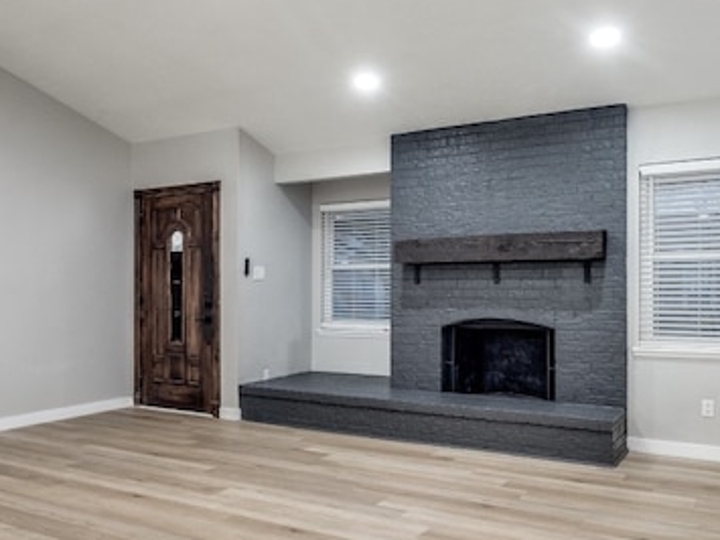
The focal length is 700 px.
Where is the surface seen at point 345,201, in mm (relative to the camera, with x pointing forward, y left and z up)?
(7263, 170, 694)

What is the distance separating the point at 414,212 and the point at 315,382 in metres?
1.79

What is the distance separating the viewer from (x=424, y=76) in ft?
17.1

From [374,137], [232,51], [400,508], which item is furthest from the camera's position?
[374,137]

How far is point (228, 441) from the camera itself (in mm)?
5192

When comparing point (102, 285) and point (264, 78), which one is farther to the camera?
point (102, 285)

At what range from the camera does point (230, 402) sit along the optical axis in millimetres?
6188

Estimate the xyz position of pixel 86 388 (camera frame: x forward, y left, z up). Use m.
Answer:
(6.17, 2.55, -1.10)

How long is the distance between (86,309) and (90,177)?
1235 mm

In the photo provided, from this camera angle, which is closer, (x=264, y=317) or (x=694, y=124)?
(x=694, y=124)

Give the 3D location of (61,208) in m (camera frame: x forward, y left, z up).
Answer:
(6.00, 2.68, 0.56)

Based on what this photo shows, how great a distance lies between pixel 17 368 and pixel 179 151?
248cm

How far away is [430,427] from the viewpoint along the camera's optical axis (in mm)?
5275

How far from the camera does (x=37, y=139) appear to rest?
5786 mm

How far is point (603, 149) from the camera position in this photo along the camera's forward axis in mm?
5420

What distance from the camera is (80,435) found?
5.22m

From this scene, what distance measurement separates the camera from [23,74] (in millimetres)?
5551

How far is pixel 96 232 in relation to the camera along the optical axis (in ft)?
20.8

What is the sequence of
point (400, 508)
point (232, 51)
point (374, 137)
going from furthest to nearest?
point (374, 137), point (232, 51), point (400, 508)

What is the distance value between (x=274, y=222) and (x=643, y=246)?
3.21 meters

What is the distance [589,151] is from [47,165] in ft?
14.5

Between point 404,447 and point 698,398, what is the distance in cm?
204

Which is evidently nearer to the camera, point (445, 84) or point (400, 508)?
point (400, 508)
